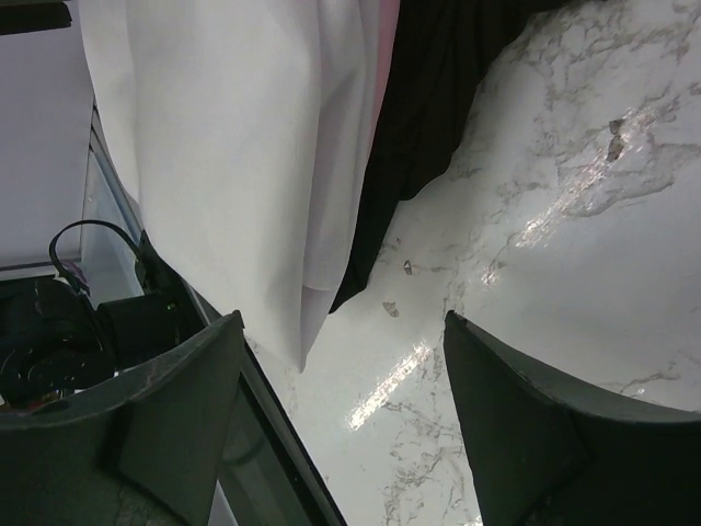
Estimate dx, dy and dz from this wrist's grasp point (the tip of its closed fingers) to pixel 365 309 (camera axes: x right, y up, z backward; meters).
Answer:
(0.011, -0.004, -0.084)

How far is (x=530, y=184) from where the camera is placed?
0.159 metres

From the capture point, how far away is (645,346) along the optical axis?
0.140m

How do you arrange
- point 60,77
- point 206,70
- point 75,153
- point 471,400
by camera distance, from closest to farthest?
point 471,400 → point 206,70 → point 60,77 → point 75,153

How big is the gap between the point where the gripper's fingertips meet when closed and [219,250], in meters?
0.066

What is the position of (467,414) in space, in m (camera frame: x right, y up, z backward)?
(0.034, -0.044, -0.123)

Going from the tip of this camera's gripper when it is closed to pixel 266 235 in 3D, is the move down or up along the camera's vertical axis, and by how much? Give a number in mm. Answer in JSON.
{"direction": "up", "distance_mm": 31}

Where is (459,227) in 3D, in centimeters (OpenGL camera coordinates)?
(4.8, 1.6, -18.4)

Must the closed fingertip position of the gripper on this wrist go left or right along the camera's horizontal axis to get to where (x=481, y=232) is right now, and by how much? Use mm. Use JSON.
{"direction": "right", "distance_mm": 57}

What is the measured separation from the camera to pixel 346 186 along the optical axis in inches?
6.06

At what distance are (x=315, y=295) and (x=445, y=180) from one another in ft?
0.245

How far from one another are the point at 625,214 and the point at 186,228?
0.175m

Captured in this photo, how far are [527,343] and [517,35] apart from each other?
0.376 feet

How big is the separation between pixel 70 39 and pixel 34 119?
4.35 inches

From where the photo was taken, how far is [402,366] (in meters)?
0.220

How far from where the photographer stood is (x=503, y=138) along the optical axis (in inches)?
6.48

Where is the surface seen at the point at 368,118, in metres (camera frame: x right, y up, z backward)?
(0.007, 0.050, -0.147)

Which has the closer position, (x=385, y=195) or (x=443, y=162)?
(x=443, y=162)

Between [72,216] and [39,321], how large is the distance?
398 millimetres

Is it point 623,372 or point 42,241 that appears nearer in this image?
point 623,372

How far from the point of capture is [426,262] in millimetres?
199

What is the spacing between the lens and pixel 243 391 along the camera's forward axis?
35.0 centimetres

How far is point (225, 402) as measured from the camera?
12.6 cm

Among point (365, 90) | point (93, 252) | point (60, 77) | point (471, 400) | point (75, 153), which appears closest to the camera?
point (471, 400)

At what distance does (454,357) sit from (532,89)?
10.0 cm

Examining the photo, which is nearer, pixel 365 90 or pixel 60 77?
pixel 365 90

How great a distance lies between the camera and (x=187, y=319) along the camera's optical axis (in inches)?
15.43
